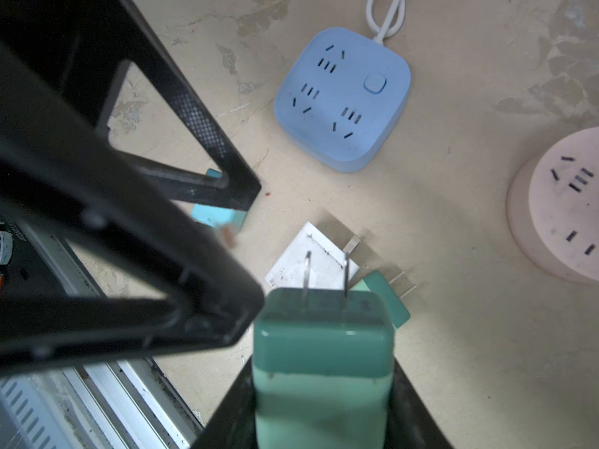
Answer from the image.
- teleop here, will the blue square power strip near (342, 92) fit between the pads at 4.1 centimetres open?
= No.
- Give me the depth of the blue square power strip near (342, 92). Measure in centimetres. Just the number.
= 21.1
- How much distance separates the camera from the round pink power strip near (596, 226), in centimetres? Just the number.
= 16.9
